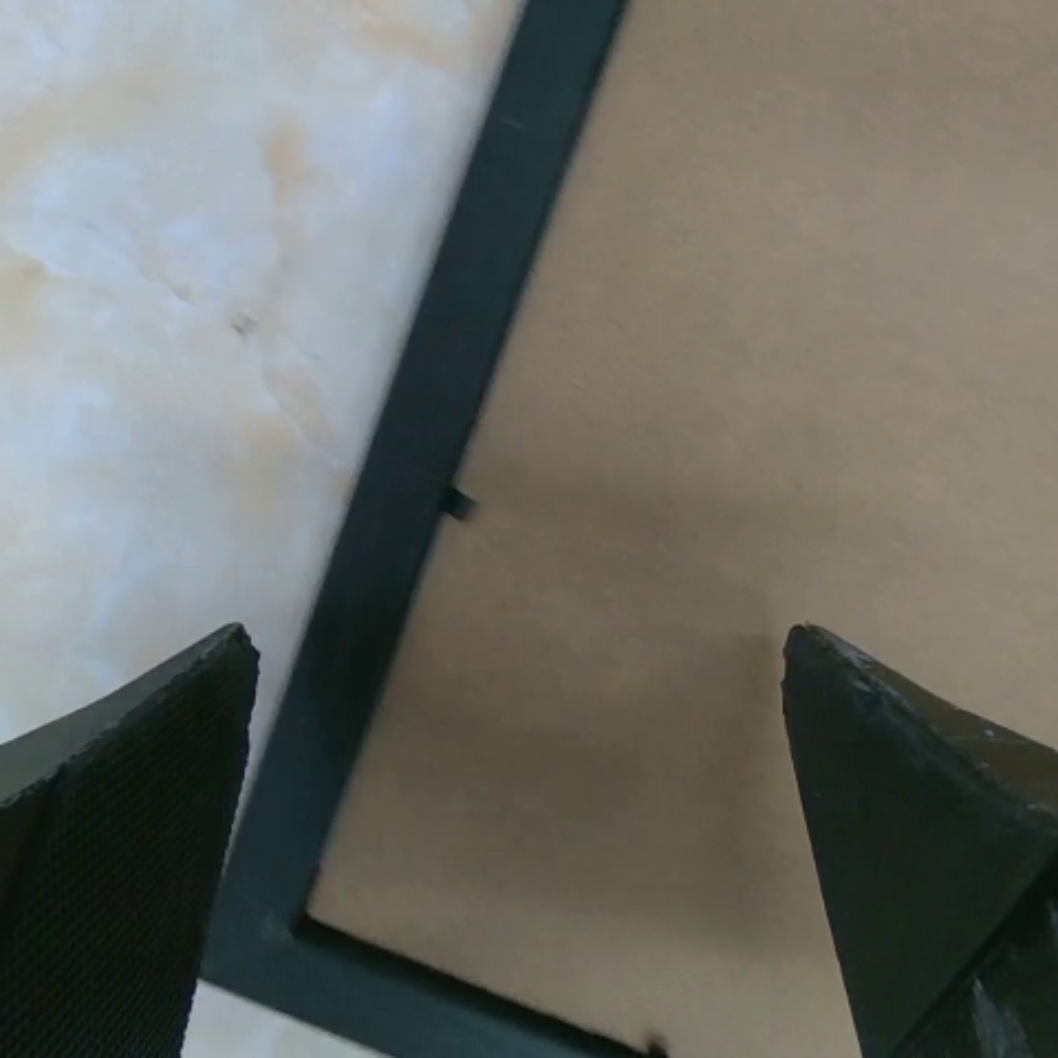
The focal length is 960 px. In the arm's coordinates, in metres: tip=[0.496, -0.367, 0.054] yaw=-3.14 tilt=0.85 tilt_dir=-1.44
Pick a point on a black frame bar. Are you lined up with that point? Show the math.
Black frame bar: pixel (294, 964)
Going straight down, the gripper lands at: (537, 633)
Offset right in the picture ≈ -0.043 m
Offset up in the picture ≈ -0.061 m
Picture right, in the arm's axes = (cos(yaw), sin(yaw)) = (cos(-3.14), sin(-3.14)) = (-1.000, -0.002)
Picture up, in the arm's axes = (-sin(yaw), cos(yaw)) = (0.002, -1.000)
Move = offset right · picture right + offset up · picture up = -0.043 · (-1.000, -0.002) + (-0.061) · (0.002, -1.000) = (0.043, 0.061) m
Target = tip + move = (0.496, -0.367) + (0.043, 0.061) = (0.539, -0.306) m
Distance to move = √(0.043² + 0.061²) = 0.075 m
Lined up (within 0.02 m)? 0.075 ≥ 0.02, so no
